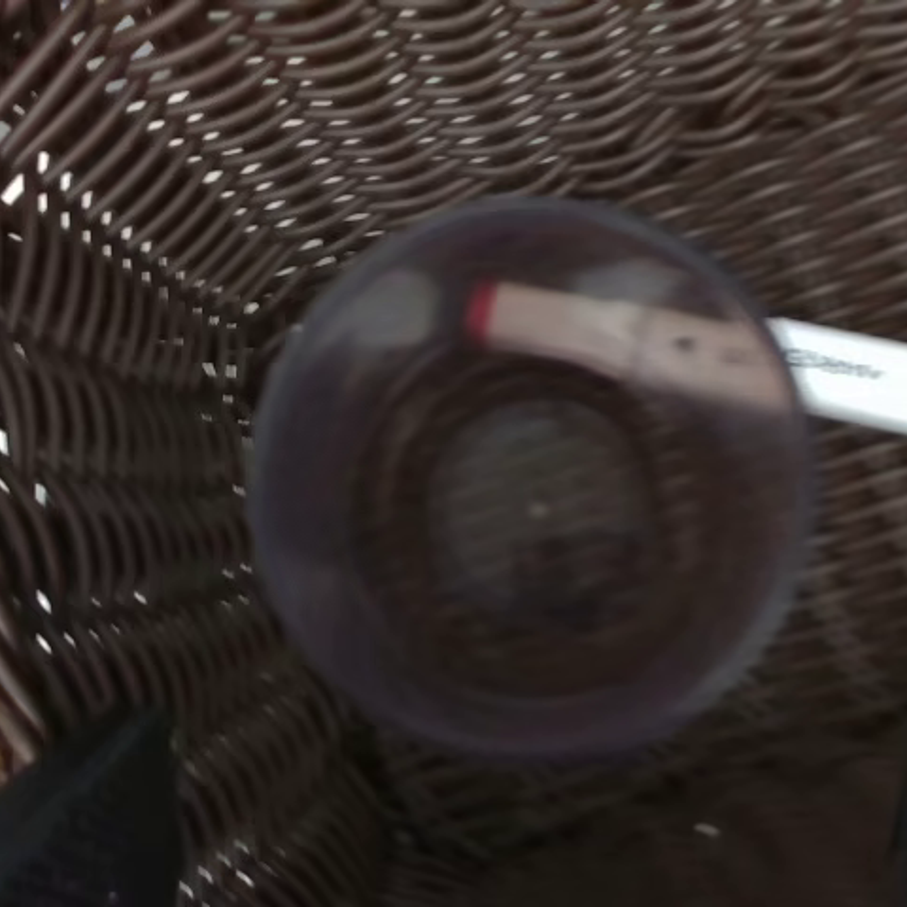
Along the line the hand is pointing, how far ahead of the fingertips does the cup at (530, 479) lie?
0.115m.

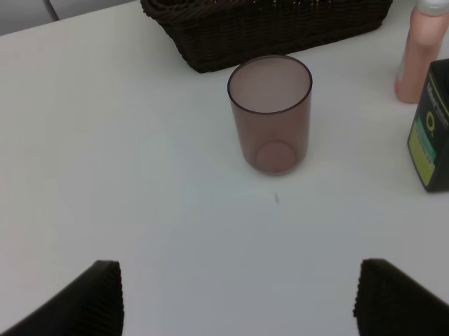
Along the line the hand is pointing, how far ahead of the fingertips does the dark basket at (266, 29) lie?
0.377m.

